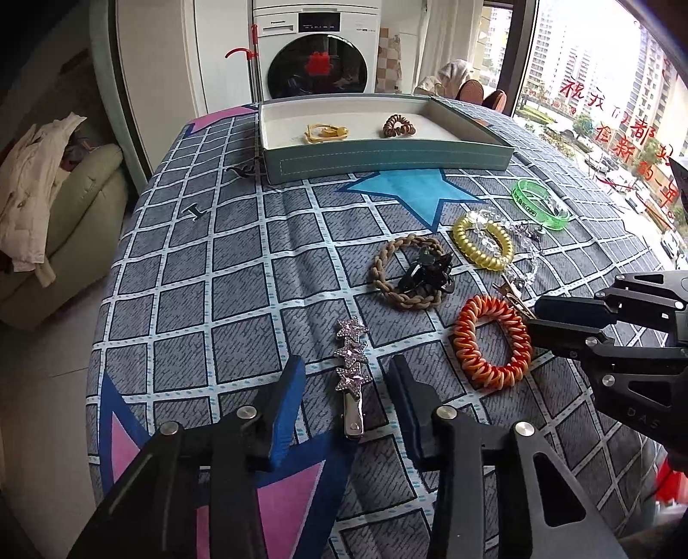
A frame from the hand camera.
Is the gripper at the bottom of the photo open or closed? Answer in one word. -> Open
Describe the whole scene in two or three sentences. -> A table covered with a grey checked cloth decorated with stars holds scattered hair ties and clips, with a shallow tray holding a couple more at the far side. Black gripper jaws reach in from the bottom and the right. Behind the table are a white front-loading washing machine, a green sofa on the left and a window with tall buildings outside on the right.
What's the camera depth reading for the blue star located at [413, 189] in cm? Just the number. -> 21.9
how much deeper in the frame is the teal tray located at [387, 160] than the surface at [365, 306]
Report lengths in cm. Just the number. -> 8.0
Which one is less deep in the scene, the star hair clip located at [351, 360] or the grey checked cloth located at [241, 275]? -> star hair clip
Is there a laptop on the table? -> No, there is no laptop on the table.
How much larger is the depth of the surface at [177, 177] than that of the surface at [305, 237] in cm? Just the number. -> 6.5
